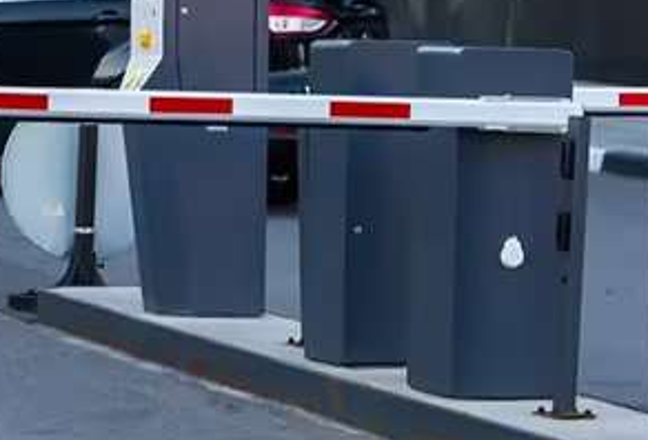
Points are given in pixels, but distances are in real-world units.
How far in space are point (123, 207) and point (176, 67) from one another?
1506mm

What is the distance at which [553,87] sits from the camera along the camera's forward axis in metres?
9.26

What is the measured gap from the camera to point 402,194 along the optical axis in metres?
9.66

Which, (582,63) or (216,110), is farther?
(582,63)

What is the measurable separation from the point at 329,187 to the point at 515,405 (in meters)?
1.23

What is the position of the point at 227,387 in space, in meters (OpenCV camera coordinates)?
(-0.33, 0.57, 10.26)

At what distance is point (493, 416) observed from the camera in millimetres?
8625

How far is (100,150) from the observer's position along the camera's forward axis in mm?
12295

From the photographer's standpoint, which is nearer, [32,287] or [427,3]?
[32,287]

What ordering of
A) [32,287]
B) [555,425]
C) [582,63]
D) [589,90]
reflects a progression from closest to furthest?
[555,425] < [589,90] < [32,287] < [582,63]

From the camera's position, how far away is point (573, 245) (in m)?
8.91

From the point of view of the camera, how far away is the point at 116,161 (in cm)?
1230

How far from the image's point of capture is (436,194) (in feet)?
29.8

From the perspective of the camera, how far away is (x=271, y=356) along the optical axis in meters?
10.0

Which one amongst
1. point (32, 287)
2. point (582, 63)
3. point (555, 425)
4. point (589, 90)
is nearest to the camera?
point (555, 425)

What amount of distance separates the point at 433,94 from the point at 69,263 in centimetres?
354

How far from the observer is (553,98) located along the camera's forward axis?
922cm

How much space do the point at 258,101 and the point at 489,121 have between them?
3.28 ft

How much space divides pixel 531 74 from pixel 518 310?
2.38ft

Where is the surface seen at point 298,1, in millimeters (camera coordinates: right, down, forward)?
(-143, -1229, 16991)

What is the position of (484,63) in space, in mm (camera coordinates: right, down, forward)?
(485, -471, 9127)

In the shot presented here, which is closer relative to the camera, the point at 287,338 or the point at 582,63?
the point at 287,338

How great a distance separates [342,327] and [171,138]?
1588 millimetres
